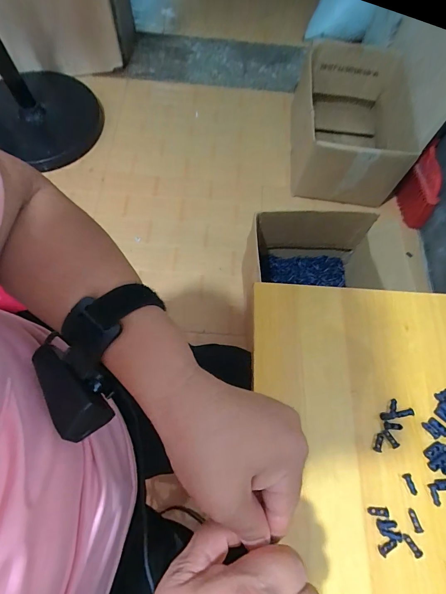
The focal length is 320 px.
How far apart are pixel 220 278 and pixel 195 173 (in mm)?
351

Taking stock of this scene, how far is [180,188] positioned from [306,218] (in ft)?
1.330

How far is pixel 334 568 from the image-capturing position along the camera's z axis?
259 mm

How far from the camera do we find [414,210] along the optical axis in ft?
3.128

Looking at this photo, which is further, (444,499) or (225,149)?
(225,149)

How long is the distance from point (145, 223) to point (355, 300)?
0.754 metres

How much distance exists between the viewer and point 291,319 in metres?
0.333

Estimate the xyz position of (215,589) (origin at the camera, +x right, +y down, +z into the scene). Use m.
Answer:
(-0.004, 0.150, 0.166)

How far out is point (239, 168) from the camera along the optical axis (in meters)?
1.004

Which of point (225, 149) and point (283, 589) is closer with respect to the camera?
point (283, 589)

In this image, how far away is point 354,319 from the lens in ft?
1.089

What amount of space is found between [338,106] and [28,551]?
124.2cm

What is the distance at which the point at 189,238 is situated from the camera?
91.4cm

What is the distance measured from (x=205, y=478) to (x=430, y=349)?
280 millimetres

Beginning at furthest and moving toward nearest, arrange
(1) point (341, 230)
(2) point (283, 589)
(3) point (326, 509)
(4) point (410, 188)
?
(4) point (410, 188) > (1) point (341, 230) > (3) point (326, 509) > (2) point (283, 589)

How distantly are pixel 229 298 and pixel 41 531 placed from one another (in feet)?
2.261

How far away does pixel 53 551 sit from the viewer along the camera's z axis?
19.7 cm

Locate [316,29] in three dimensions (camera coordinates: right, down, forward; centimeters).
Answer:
(34.3, -98.0, 118.0)

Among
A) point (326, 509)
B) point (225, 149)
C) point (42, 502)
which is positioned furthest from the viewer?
point (225, 149)

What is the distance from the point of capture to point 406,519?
275mm

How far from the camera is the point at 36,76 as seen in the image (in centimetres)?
104.4

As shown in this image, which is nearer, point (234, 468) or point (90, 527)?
point (234, 468)

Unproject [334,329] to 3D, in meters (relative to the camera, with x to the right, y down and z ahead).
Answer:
(0.114, 0.033, 0.329)
